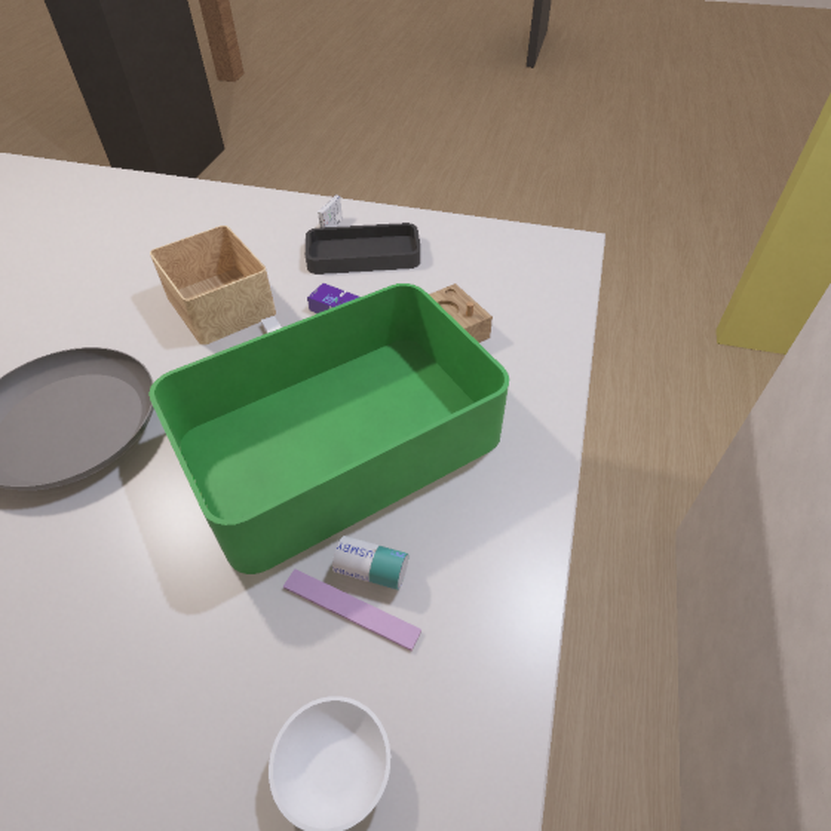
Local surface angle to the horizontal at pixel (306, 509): 90°
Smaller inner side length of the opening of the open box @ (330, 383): 19.3 centimetres
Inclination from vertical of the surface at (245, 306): 0°
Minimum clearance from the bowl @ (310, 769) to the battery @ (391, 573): 9.9 centimetres
